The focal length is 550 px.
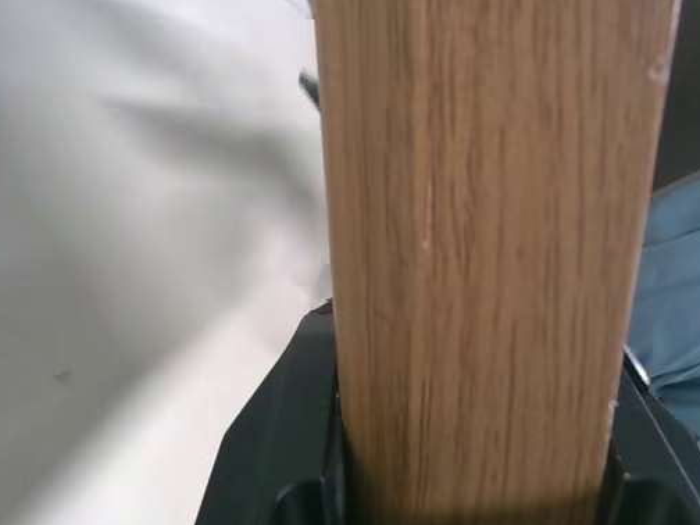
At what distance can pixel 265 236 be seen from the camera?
0.866ft

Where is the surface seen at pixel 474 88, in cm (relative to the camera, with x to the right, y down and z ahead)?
(1.1, -1.6, 4.8)

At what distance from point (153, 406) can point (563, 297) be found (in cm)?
14.4

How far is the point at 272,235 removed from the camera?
27.0 centimetres

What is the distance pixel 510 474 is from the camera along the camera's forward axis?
56 mm

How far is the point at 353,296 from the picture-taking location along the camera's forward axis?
2.20 inches

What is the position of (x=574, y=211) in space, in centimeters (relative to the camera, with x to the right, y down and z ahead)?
(2.1, -0.5, 5.0)

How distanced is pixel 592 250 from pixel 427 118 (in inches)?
0.80

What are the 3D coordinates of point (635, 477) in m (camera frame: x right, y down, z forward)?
(0.030, 0.022, 0.054)

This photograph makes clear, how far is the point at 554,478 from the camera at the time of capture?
0.06 meters

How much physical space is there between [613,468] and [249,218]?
8.58 inches

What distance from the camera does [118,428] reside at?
15.2 centimetres

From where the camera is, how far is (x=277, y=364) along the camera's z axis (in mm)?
71

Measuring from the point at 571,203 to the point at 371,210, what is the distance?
0.74 inches

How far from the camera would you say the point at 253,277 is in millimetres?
242

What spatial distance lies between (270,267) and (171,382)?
90 millimetres

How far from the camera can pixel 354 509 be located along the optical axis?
0.207 feet
